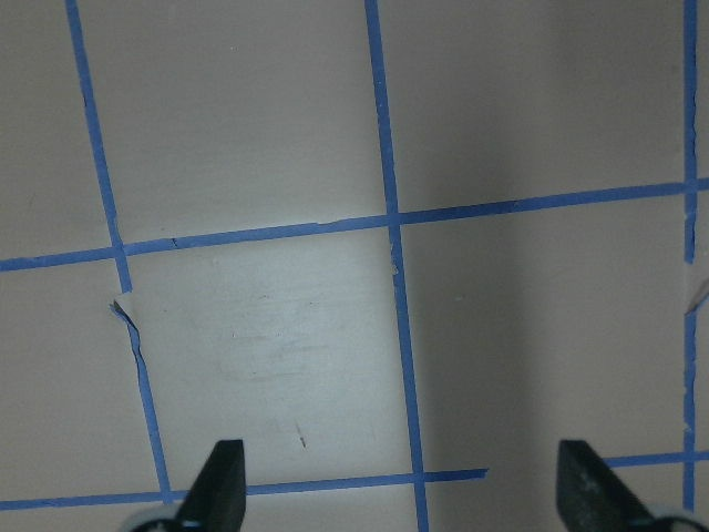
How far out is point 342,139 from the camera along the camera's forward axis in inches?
16.57

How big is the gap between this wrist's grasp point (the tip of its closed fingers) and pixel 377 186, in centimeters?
29.4

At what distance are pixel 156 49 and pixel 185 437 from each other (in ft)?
1.126

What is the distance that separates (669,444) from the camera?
456 millimetres

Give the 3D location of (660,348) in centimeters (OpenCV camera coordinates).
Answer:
(25.9, 7.2, 44.0)

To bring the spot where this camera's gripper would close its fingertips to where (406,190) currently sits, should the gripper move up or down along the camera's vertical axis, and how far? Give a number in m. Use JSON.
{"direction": "up", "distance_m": 0.121}

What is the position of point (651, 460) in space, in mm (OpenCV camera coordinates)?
(264, 176, 460)

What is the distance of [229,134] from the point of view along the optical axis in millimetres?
425

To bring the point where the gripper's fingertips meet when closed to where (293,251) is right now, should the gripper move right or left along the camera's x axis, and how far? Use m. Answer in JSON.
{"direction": "left", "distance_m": 0.069}

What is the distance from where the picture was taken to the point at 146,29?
1.356ft

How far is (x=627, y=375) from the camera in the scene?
44.6cm

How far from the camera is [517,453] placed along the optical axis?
0.466m

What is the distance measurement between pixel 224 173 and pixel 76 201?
0.133m

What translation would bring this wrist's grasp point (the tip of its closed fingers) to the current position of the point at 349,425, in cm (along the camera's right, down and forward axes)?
(-2.1, 8.8, 30.9)

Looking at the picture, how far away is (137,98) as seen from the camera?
1.391 feet

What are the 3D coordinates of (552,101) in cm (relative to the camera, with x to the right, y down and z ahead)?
(15.3, -13.0, 40.7)

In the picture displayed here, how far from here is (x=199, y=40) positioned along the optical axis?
0.412 meters

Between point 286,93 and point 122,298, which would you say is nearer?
point 286,93

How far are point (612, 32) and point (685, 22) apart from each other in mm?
55

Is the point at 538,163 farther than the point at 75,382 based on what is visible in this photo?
No

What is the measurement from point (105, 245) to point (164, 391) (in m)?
0.143

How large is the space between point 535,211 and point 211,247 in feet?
0.908

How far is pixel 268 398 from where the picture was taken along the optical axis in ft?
1.539

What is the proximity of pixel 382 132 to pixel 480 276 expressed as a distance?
146 mm
